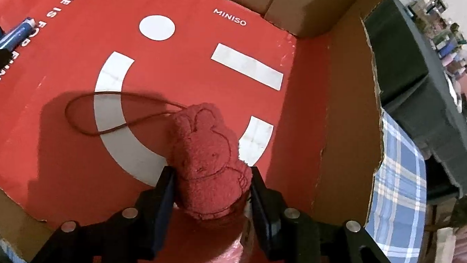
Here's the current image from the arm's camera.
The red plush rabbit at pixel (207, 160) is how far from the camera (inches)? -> 4.0 in
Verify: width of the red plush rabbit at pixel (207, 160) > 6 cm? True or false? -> false
